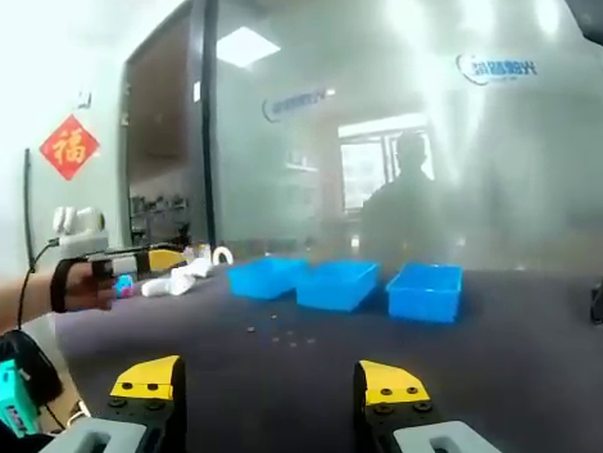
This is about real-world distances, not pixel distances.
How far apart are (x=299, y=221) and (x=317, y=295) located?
1.334 feet

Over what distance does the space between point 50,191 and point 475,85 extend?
6.738 ft

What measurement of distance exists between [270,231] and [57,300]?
71.0 centimetres

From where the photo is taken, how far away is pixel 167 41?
1.23m

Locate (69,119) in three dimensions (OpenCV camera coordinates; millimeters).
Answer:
(-1458, -714, 1171)

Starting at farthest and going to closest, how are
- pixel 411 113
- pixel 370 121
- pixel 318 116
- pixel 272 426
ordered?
pixel 318 116 > pixel 370 121 > pixel 411 113 > pixel 272 426

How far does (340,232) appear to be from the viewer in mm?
781

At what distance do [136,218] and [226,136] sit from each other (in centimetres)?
103.7

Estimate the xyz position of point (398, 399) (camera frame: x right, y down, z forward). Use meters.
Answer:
(0.034, 0.057, 0.073)

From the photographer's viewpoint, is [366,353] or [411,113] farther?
[411,113]

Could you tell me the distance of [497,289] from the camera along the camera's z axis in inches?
17.08

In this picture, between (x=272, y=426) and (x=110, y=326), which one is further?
(x=110, y=326)

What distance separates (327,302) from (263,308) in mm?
119

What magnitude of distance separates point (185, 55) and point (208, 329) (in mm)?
1405

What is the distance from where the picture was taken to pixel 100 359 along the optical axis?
0.25 m

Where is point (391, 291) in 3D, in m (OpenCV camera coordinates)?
(0.140, 0.099, 0.394)

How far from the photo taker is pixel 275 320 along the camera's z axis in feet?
1.38

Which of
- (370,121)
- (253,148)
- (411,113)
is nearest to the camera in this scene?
(411,113)

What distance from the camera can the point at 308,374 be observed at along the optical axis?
0.26 metres

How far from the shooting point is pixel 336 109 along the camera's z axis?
2.435ft

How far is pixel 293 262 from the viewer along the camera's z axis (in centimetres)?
65.9

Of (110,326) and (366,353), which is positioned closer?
(366,353)

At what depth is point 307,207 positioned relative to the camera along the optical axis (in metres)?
0.83
